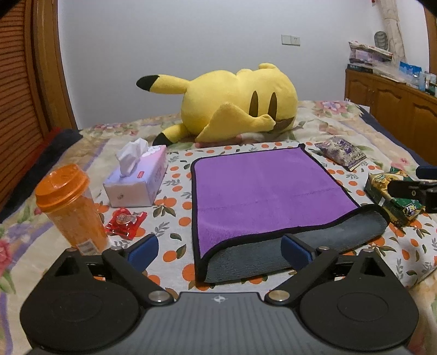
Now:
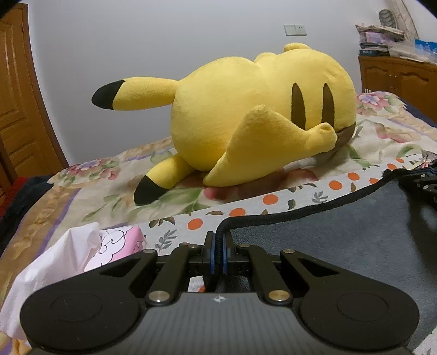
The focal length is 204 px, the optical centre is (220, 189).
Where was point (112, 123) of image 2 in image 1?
[123, 97]
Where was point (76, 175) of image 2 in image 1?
[103, 131]
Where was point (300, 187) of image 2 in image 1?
[245, 144]
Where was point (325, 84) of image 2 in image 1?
[274, 92]
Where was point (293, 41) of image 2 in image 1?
[287, 49]
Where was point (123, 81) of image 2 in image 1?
[158, 76]
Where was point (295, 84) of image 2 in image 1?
[255, 91]
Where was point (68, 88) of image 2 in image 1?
[88, 61]
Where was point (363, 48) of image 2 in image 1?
[351, 63]
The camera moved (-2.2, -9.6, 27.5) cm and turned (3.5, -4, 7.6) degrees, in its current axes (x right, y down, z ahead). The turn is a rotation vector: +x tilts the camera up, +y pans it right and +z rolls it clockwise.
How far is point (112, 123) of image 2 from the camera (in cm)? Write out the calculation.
Match in image 1: (123, 97)
Lens distortion: too large to triangulate
Depth by eye: about 128.4 cm
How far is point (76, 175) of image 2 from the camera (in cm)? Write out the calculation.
Match in image 1: (103, 131)
Lens distortion: too large to triangulate
Depth by eye: about 53.5 cm
